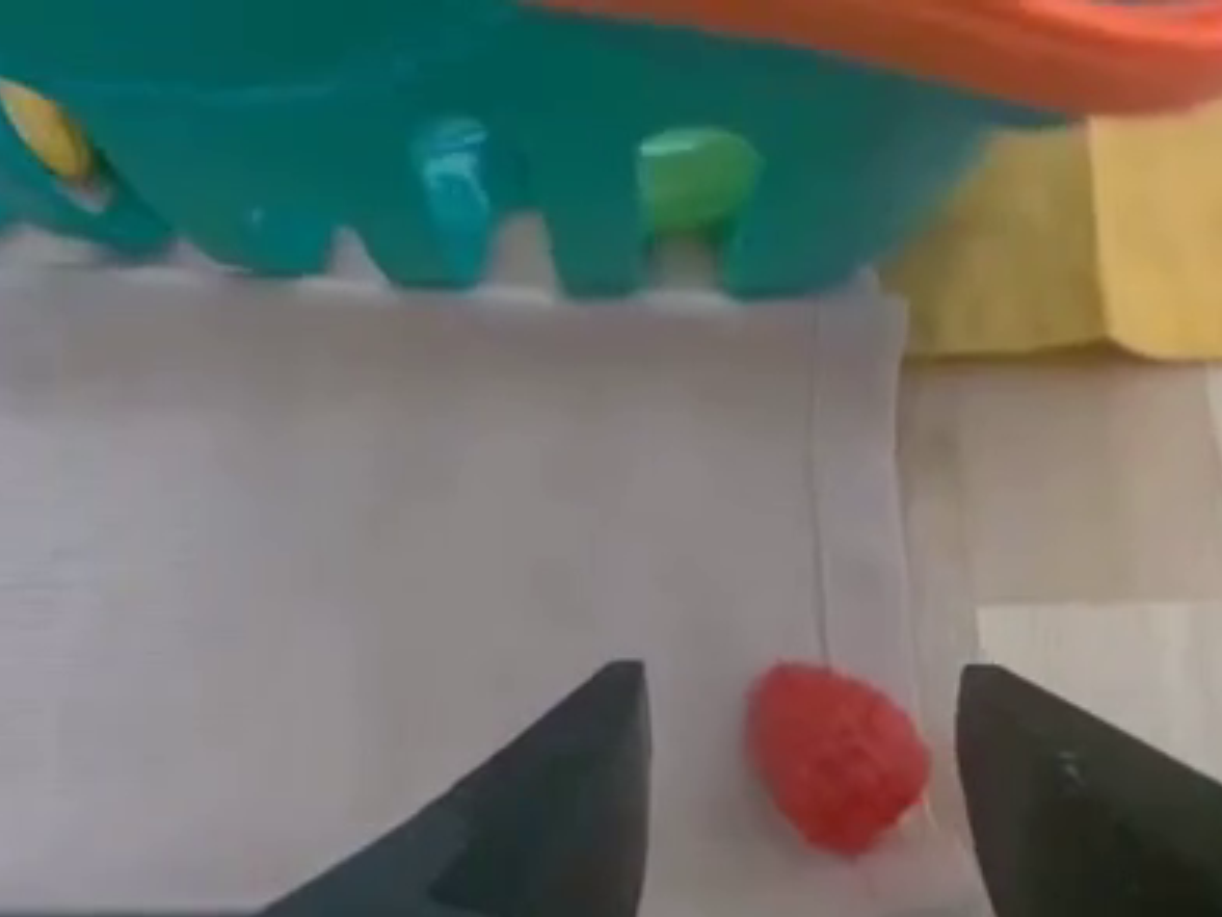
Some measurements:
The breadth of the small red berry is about 3 cm.
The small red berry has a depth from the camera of 14 cm.
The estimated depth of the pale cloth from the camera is 16 cm.
